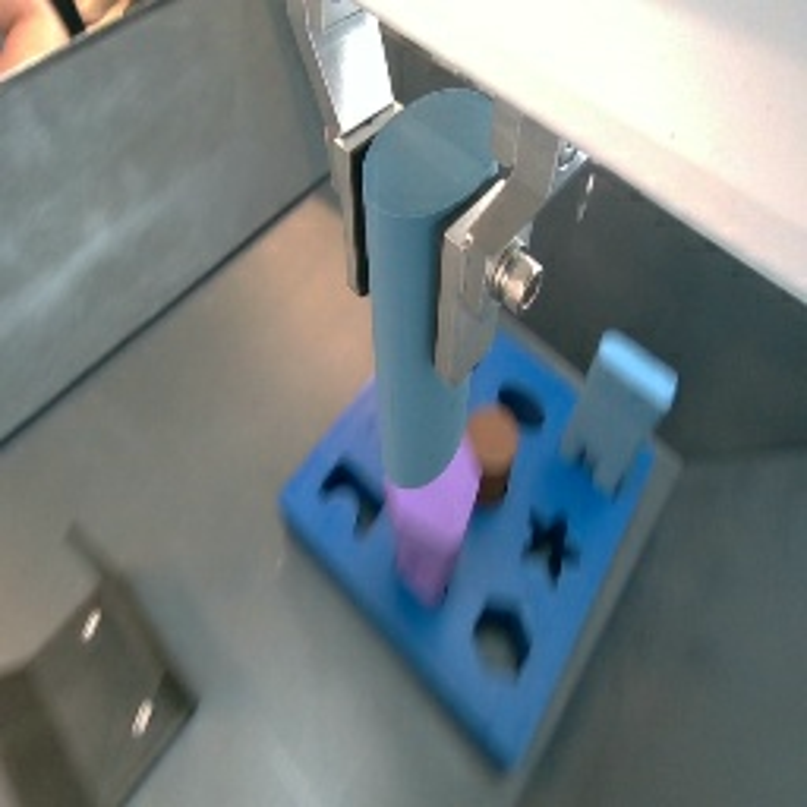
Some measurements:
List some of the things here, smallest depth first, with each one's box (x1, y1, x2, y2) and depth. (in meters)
1. purple block: [385, 438, 479, 605], 0.282 m
2. light blue block: [561, 331, 678, 492], 0.336 m
3. metal bracket: [0, 526, 195, 807], 0.367 m
4. brown cylinder: [467, 407, 517, 504], 0.368 m
5. blue shape sorter board: [281, 334, 653, 769], 0.391 m

